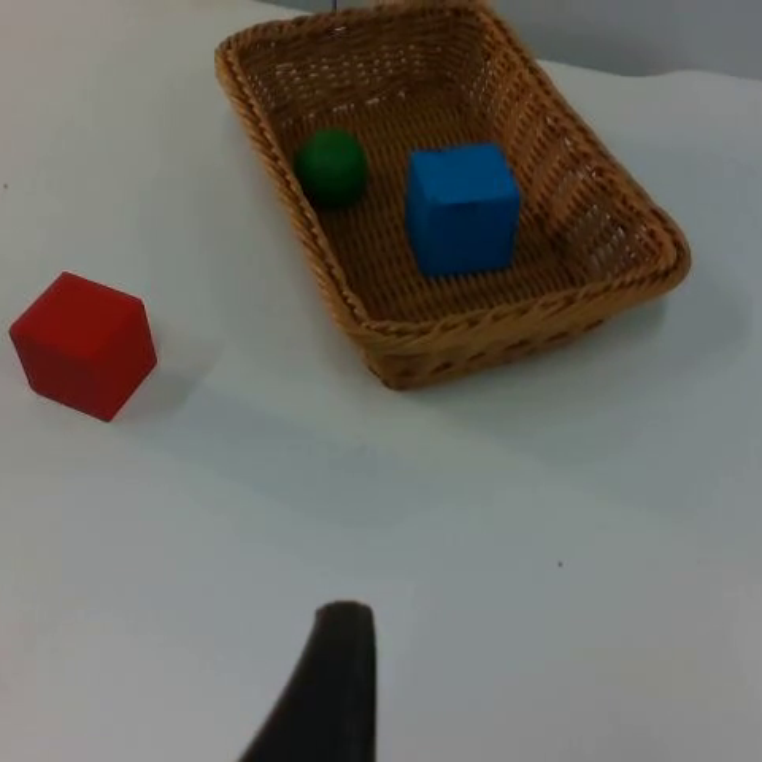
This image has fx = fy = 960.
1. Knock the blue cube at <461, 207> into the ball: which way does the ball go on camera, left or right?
left
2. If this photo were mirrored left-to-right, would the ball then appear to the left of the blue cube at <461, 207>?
no
